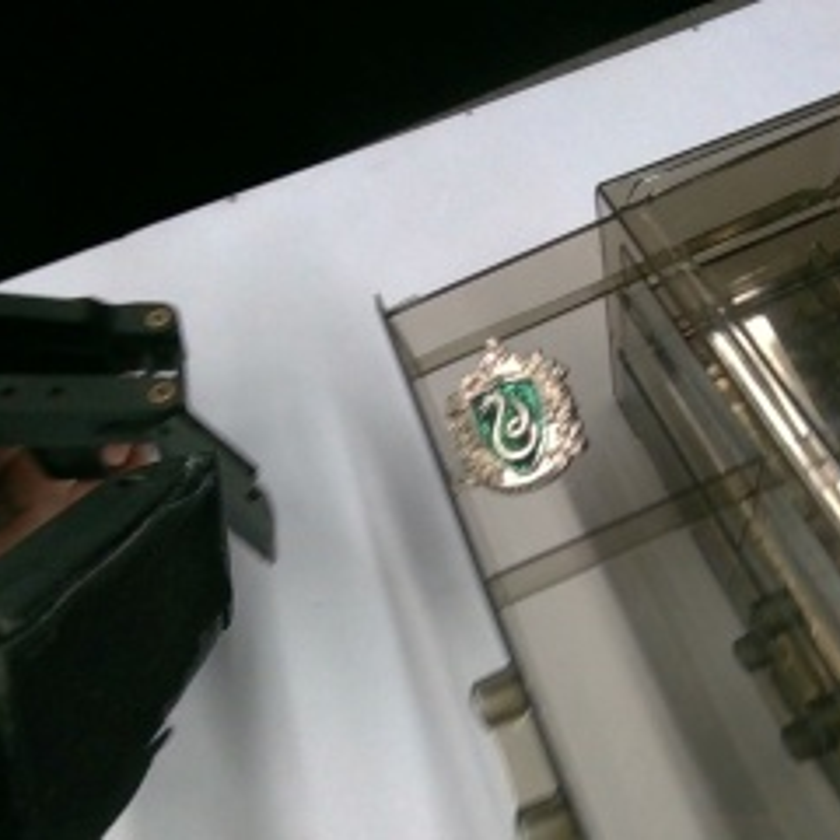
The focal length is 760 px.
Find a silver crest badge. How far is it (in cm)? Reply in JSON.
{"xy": [512, 407], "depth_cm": 19.1}
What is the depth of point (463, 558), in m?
0.264
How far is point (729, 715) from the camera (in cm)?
22.4
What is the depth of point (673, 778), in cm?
21.8
